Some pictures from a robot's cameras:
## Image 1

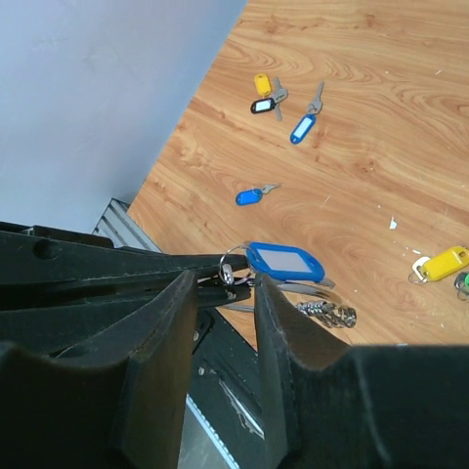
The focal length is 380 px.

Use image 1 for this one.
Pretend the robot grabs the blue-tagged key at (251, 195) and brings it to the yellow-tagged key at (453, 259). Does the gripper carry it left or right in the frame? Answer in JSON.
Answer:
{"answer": "right"}
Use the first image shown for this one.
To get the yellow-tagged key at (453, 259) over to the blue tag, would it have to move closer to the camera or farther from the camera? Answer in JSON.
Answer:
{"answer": "closer"}
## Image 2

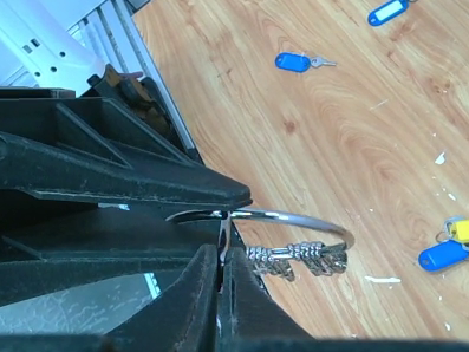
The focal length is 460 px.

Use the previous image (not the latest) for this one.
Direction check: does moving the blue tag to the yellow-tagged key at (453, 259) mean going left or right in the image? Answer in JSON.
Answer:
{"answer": "right"}
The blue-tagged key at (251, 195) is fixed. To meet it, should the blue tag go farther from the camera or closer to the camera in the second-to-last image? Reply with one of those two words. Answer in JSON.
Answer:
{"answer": "farther"}
